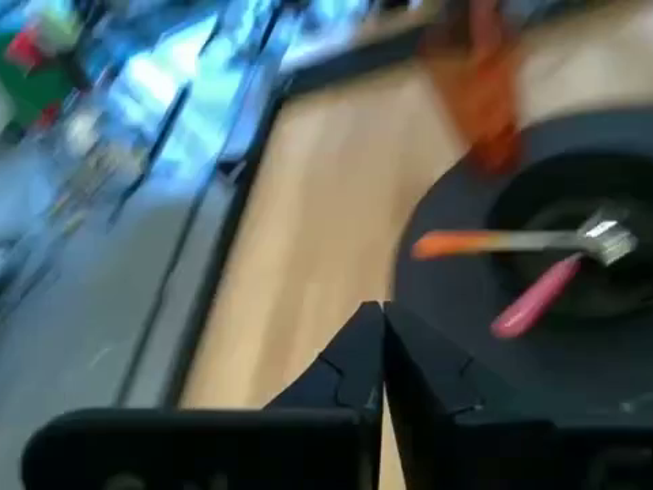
<question>Which one is closer up, pixel (599, 128) or pixel (421, 110)?</question>
<answer>pixel (599, 128)</answer>
<question>I'm trying to figure out if pixel (634, 233) or pixel (26, 38) is closer to the camera. Which?</question>
<answer>pixel (634, 233)</answer>
<question>Depth estimate for pixel (465, 274), please. Roughly is fine. Write numbers in words.</question>
<answer>eighteen inches</answer>
<question>Not the pixel distance, the real one: how far is pixel (421, 110) from pixel (599, 128)? Roughly is fine. Write numbers in words.</question>
<answer>nine inches</answer>
<question>how far away is pixel (479, 267) from the camera in this shot
Roughly is fine. Write numbers in words.</question>
<answer>eighteen inches</answer>
